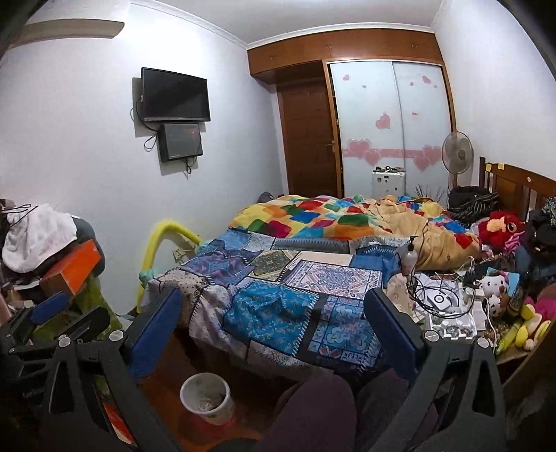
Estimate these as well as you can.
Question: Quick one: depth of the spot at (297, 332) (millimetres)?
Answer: Estimated at 561 mm.

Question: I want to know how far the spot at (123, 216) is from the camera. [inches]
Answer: Looks like 44.3 in.

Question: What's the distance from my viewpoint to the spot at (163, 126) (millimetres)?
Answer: Around 1265 mm.

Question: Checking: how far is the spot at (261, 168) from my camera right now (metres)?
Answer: It's roughly 2.777 m from the lens.

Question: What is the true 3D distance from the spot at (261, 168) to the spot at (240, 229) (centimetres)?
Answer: My estimate is 175.8 cm.

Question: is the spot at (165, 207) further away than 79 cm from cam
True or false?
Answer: true

